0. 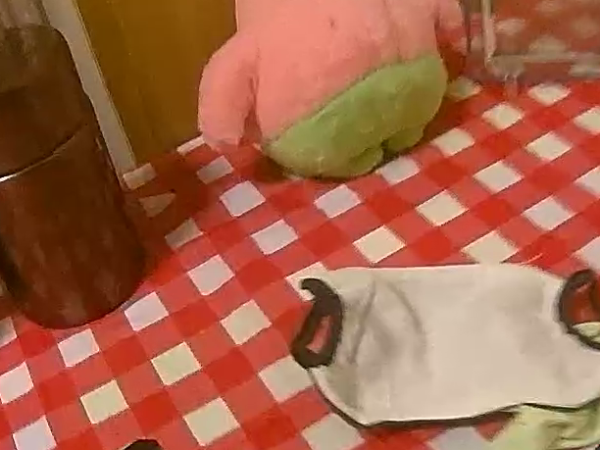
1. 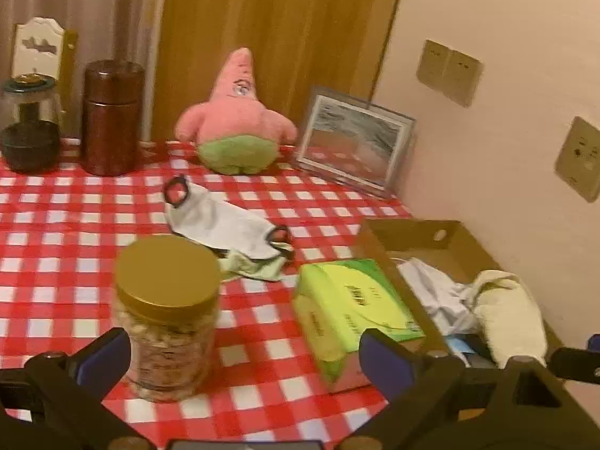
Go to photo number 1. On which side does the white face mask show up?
Left

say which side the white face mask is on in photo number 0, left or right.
Right

